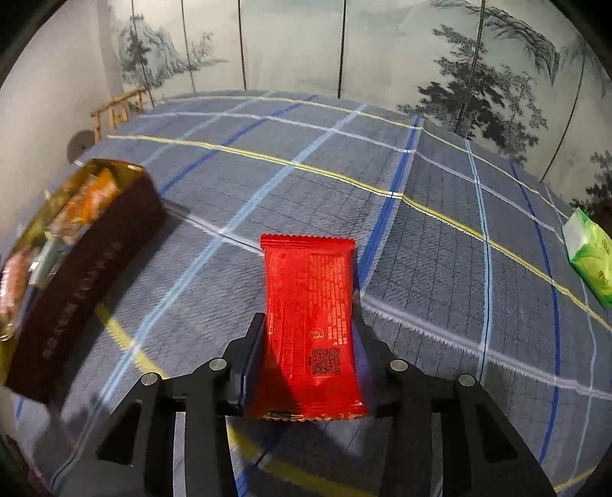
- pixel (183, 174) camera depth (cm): 22.0
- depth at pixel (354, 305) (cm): 13.6
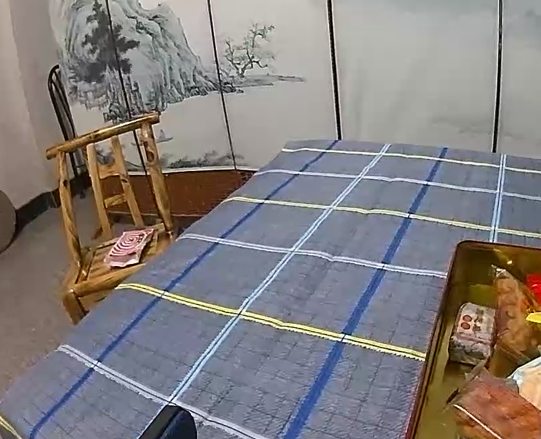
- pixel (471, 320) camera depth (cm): 27.4
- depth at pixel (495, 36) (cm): 94.3
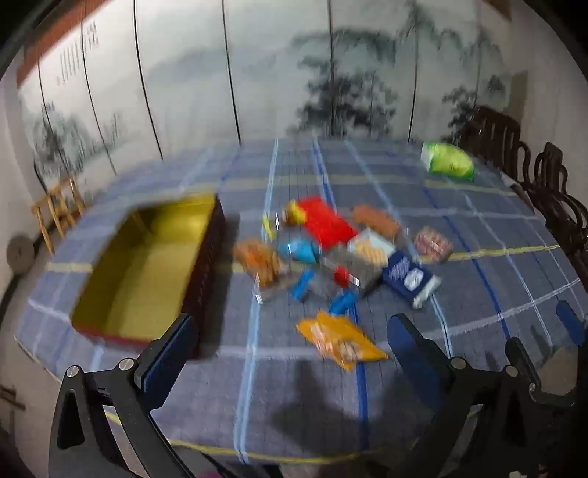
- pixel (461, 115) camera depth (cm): 94.4
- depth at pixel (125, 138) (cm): 98.1
